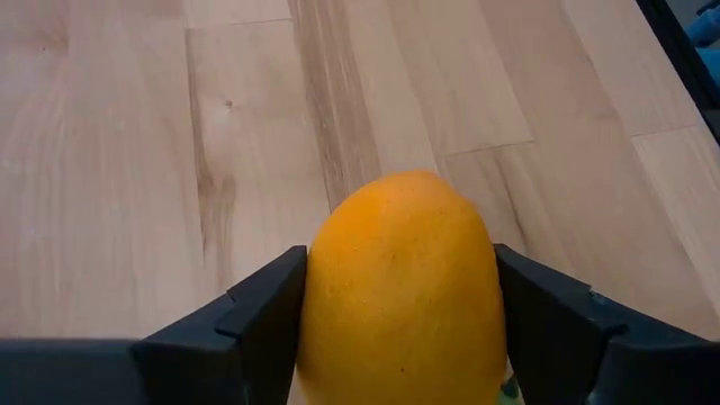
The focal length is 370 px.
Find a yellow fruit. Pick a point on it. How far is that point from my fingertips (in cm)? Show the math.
Where the fingertips would meet: pixel (396, 270), depth: about 11.0 cm
Yellow fruit: pixel (403, 327), depth: about 7.5 cm
Forward = object depth - fingertip depth = 7.5 - 11.0 = -3.5 cm
Right of the fingertips: about -0.2 cm
Down from the fingertips: about 0.6 cm
Total distance = sqrt(forward^2 + right^2 + down^2) = sqrt((-3.5)^2 + (-0.2)^2 + 0.6^2) = 3.6 cm
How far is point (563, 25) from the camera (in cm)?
18.3
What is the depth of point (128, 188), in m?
0.132
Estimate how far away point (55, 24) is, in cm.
15.3
